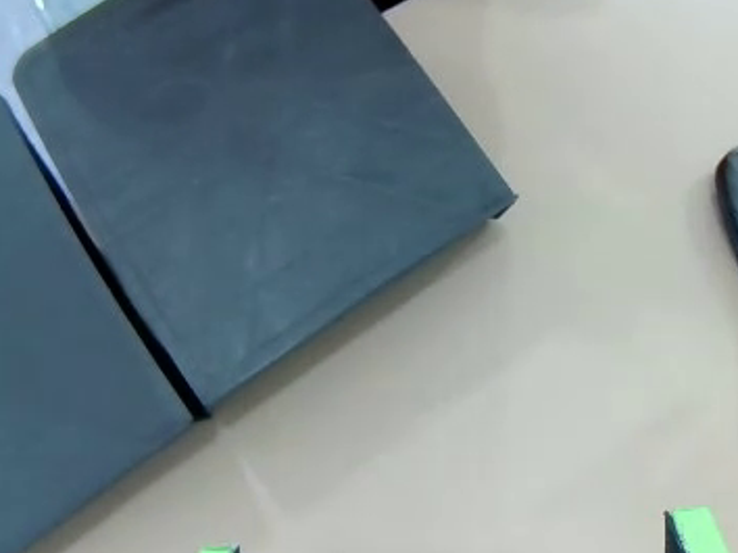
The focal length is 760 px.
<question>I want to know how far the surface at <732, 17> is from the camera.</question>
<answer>Roughly 557 millimetres</answer>
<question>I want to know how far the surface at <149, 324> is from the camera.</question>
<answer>Roughly 406 millimetres</answer>
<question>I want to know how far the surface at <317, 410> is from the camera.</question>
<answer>Roughly 455 millimetres</answer>
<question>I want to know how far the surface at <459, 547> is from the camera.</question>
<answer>Roughly 415 millimetres</answer>
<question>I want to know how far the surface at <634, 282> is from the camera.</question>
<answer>Roughly 471 millimetres</answer>
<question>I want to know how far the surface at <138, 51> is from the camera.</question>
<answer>Roughly 435 millimetres</answer>
